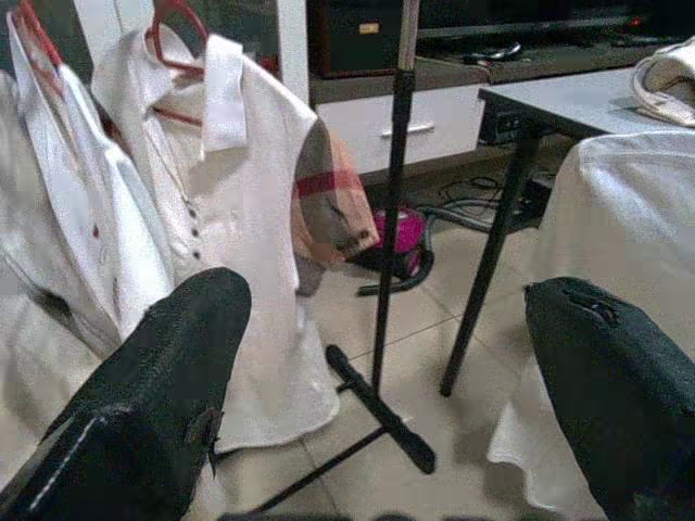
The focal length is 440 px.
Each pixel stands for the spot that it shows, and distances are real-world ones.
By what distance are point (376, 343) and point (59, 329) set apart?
58.1cm

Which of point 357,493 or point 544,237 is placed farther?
point 357,493

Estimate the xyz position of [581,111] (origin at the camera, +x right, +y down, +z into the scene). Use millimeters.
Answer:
(309, -199, 585)

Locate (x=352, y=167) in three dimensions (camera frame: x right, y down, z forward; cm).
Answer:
(0.2, -8.6, 40.9)

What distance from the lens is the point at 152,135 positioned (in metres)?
0.477

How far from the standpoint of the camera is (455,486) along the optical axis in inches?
33.44

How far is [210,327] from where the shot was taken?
0.079m

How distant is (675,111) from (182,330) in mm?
679

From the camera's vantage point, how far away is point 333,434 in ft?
3.041

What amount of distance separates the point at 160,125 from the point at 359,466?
2.375ft

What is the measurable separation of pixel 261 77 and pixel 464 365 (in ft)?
2.969

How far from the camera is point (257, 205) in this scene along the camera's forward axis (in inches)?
18.19

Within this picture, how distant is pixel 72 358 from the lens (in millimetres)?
416

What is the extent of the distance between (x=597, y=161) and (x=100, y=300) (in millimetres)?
509

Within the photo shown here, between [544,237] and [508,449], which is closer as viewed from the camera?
[544,237]

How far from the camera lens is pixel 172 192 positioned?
0.500m

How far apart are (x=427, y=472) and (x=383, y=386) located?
22.4cm

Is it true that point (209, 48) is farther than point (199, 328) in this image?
Yes

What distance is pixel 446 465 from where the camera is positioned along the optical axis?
0.889m

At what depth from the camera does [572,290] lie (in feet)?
0.286

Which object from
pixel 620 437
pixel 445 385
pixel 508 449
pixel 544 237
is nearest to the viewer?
pixel 620 437

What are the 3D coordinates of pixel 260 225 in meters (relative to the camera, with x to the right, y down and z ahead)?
(-0.096, -0.038, 0.473)

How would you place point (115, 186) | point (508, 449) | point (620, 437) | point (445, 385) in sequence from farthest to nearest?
point (445, 385) → point (508, 449) → point (115, 186) → point (620, 437)
